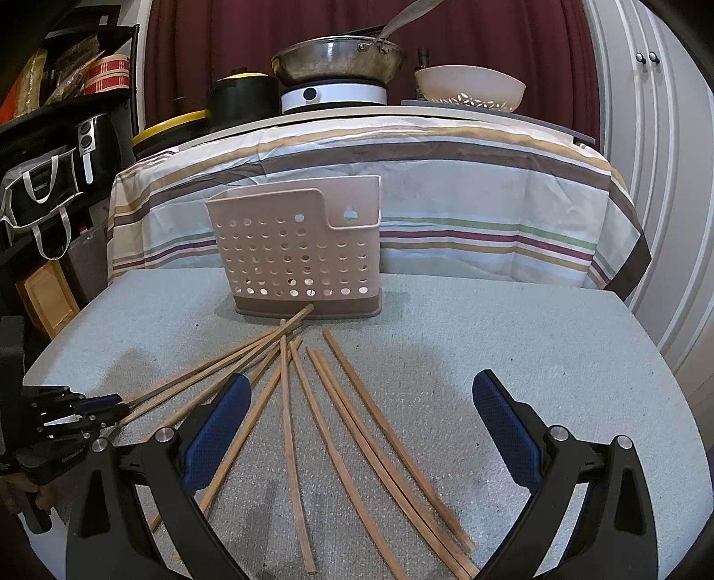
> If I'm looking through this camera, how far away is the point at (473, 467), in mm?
Estimated at 155 millimetres.
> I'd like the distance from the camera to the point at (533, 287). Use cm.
About 33.9 centimetres.
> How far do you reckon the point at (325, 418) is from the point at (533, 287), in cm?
roughly 33.2 centimetres
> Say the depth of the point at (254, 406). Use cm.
20.5 centimetres.
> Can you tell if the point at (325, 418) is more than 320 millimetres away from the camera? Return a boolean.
False
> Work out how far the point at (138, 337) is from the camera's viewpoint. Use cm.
Estimated at 28.3 centimetres.
